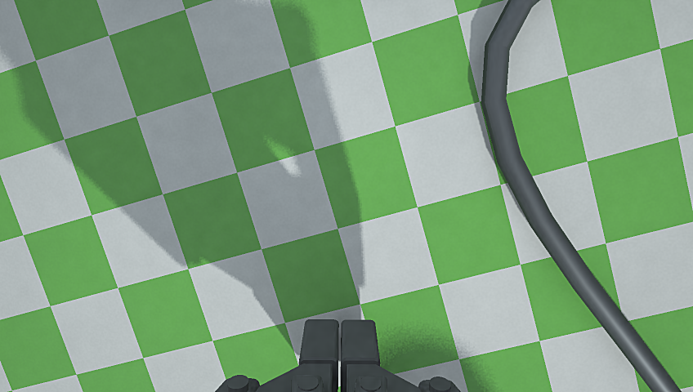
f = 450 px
- Are you pointing at the spot at [393, 311] closely enough that the miss is under 4 cm?
- yes
- Are you pointing at the spot at [139, 46] closely enough that the miss is under 4 cm?
- no
- Are you pointing at the spot at [392, 197] closely enough that the miss is under 3 cm?
- no
